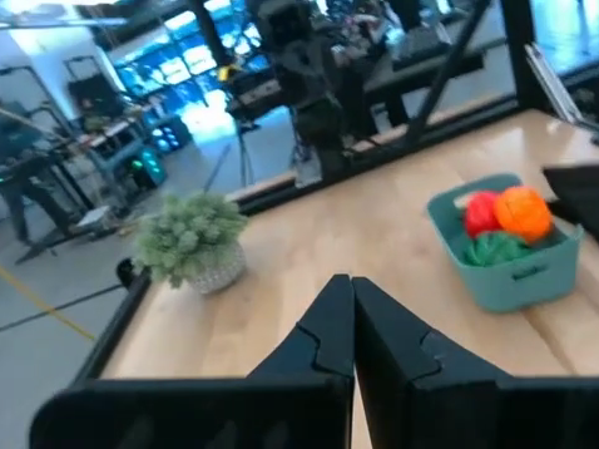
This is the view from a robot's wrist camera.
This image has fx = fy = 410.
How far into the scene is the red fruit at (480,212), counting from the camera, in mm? Around 413 mm.
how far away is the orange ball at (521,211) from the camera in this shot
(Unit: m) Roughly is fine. Around 0.37 m.
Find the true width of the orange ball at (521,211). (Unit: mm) Around 43 mm.
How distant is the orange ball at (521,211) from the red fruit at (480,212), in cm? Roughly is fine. Around 5 cm.
